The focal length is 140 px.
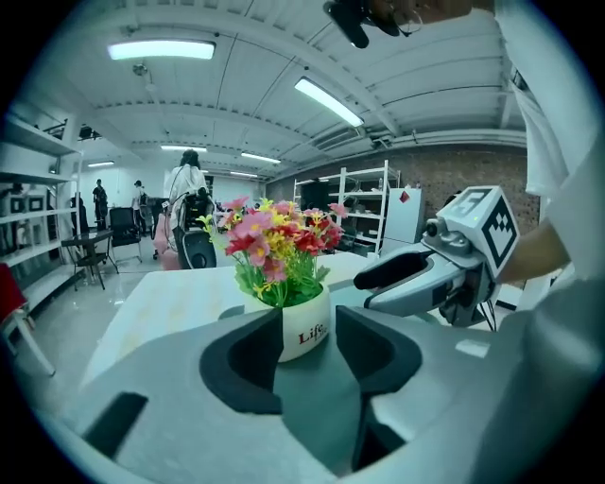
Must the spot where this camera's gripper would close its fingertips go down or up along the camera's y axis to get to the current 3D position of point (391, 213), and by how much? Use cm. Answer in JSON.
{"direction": "up", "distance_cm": 45.3}

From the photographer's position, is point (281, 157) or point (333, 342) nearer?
point (333, 342)

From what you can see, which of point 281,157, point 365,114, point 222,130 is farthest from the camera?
point 281,157

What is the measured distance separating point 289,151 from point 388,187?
9.776 ft

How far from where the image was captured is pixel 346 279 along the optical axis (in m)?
0.397

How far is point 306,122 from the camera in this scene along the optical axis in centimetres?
240.6

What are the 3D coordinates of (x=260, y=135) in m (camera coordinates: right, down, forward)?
(-1.054, -2.514, 2.947)

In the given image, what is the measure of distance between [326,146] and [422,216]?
7.970 feet

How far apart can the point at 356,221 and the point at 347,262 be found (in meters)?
2.730

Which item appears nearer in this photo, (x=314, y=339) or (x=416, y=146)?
(x=314, y=339)

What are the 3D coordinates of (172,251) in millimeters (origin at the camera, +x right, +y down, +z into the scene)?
(-1453, 154, 1237)

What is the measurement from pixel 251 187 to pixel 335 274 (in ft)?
17.791

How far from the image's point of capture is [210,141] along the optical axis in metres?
2.960

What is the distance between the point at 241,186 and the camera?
15.890 feet

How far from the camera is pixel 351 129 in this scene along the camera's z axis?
206.0 centimetres

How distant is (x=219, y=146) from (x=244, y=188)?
69.22 inches

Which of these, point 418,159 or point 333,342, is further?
point 418,159

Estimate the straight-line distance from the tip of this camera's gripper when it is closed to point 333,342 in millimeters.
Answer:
113

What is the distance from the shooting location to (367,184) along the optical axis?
112.64 inches

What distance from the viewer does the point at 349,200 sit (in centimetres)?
305.8

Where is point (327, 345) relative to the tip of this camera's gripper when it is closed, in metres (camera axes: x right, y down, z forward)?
(0.024, 0.092, 0.052)

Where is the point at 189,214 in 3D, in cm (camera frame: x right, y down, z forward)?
(-98.1, -20.7, 101.9)

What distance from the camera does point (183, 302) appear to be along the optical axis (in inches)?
7.69

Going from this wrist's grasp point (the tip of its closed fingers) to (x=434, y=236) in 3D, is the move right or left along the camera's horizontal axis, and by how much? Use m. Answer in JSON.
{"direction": "right", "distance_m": 0.168}

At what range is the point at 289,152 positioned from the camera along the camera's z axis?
3828 millimetres

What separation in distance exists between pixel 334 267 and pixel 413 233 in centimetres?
199.9

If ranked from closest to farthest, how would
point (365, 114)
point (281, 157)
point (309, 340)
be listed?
point (309, 340)
point (365, 114)
point (281, 157)
